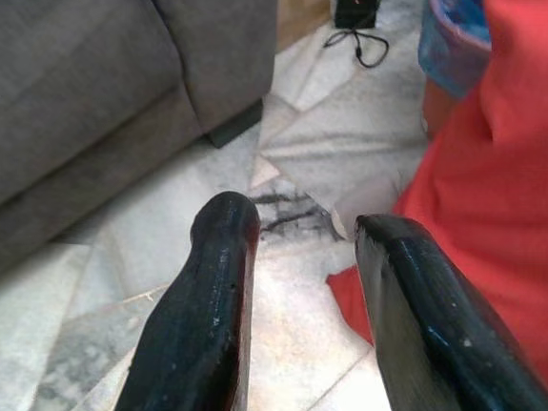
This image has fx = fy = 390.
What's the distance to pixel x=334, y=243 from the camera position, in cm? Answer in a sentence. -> The distance between the camera and pixel x=334, y=243 comes out to 68.5 centimeters.
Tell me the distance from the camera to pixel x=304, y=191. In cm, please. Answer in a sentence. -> Pixel x=304, y=191 lies at roughly 74.7 centimeters from the camera.
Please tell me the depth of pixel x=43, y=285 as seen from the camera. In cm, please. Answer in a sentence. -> Pixel x=43, y=285 lies at roughly 71.3 centimeters from the camera.
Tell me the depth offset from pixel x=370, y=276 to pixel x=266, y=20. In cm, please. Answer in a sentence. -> The offset in depth of pixel x=266, y=20 relative to pixel x=370, y=276 is 55.2 centimeters.
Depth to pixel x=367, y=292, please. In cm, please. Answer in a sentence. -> The estimated depth of pixel x=367, y=292 from the camera is 9.4 centimeters.
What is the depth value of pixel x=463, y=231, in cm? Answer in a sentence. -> In camera coordinates, pixel x=463, y=231 has a depth of 36.8 centimeters.
